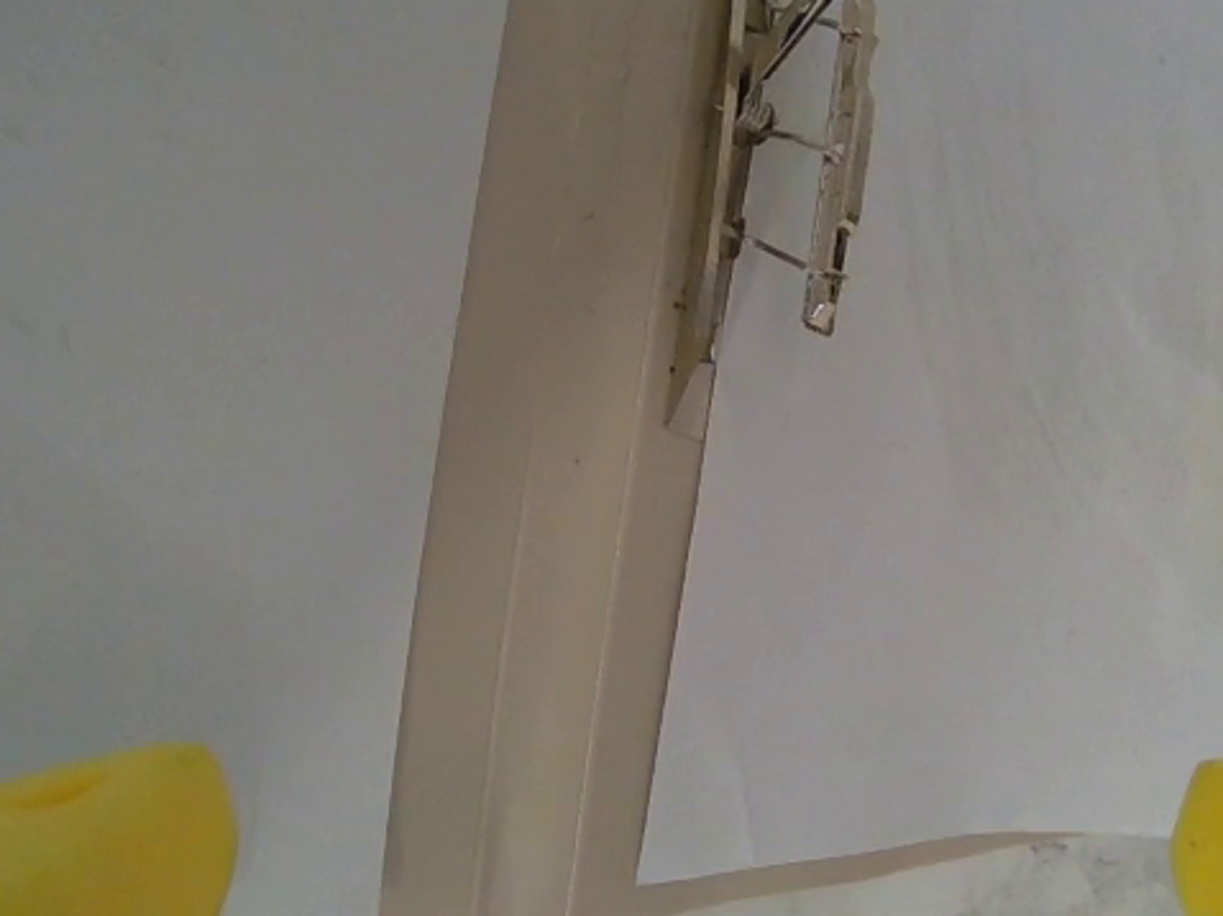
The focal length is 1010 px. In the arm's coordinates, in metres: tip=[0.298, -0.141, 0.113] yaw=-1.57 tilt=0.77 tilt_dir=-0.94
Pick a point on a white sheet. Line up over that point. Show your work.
White sheet: at (973, 605)
Going straight down, the gripper lands at: (356, 617)
Gap right in the picture: about 0.167 m
Gap up in the picture: about -0.017 m
Picture right, in the arm's axes = (cos(yaw), sin(yaw)) = (cos(-1.57), sin(-1.57)) = (0.001, -1.000)
Picture up, in the arm's axes = (-sin(yaw), cos(yaw)) = (1.000, 0.001)
Move = gap right * picture right + gap up * picture up = 0.167 * (0.001, -1.000) + (-0.017) * (1.000, 0.001) = (-0.017, -0.167) m
Target = tip + move = (0.298, -0.141) + (-0.017, -0.167) = (0.281, -0.308) m
Distance to move = sqrt((-0.017)^2 + (-0.167)^2) = 0.168 m
Already lined up (within 0.02 m)? 0.168 >= 0.02, so no
